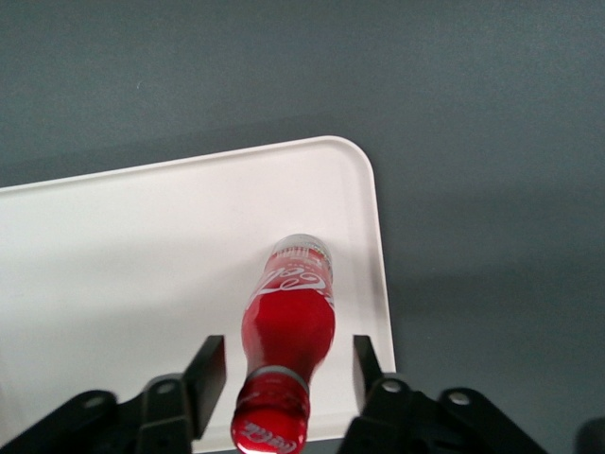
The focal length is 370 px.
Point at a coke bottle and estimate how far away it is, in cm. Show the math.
Location: (287, 317)
Edge pixels: (242, 340), (328, 350)
Size in pixels = √((328 - 242)² + (350 - 340)²) = 87 px
Actual size ≈ 4.0 cm
Depth = focal length · actual size / size in pixels = 370 · 4.0 / 87 = 17.0 cm
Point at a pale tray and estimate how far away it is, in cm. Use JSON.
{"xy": [141, 256], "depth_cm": 30.8}
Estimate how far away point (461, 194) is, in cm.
29.3
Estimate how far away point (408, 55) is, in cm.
27.1
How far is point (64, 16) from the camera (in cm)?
27.0
